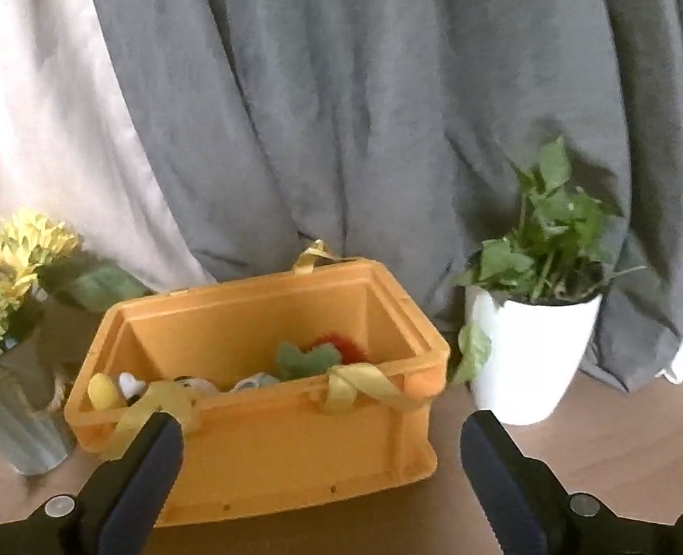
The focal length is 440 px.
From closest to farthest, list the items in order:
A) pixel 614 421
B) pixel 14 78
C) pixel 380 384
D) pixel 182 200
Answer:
1. pixel 380 384
2. pixel 14 78
3. pixel 614 421
4. pixel 182 200

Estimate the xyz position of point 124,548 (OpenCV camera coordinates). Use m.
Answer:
(-0.042, 0.053, 0.066)

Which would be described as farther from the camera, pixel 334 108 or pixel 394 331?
pixel 334 108

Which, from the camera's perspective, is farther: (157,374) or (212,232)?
(212,232)

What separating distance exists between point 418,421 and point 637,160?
1.125ft

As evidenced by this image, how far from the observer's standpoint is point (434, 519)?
1.056 ft

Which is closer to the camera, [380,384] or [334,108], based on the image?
[380,384]

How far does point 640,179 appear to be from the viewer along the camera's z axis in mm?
370

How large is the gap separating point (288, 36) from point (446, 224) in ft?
0.831

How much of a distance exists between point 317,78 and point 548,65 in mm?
228

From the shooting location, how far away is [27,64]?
306 millimetres

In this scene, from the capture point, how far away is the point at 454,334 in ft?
1.769

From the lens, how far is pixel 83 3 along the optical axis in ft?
1.163

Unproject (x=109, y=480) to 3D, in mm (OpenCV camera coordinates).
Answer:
(-47, 41, 73)

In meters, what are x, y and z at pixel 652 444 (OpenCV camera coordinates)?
(0.331, 0.170, 0.350)

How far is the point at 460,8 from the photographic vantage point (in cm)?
38.6

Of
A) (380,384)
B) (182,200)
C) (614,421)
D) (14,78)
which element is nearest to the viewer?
(380,384)

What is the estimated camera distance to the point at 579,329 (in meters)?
0.347

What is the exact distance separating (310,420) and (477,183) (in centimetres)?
33.8

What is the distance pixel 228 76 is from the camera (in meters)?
0.357

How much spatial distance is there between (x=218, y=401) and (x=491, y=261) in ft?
0.720

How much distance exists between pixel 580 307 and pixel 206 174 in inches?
14.62

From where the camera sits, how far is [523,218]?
0.384m
